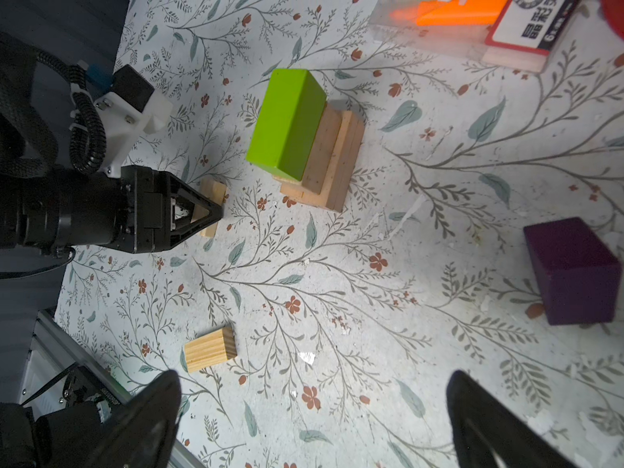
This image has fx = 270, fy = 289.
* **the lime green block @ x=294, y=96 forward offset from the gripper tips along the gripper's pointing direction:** 4.8 inches
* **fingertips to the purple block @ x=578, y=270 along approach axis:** 2.0 inches
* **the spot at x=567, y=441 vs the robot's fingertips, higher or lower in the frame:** lower
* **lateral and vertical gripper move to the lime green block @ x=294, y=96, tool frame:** 0.4 inches to the left, 3.3 inches up
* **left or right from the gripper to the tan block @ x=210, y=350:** left
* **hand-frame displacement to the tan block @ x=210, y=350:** 4.1 inches to the left, 5.3 inches down, 5.2 inches forward
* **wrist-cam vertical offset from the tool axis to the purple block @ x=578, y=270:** 0.4 inches up
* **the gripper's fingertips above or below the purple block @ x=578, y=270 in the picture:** below
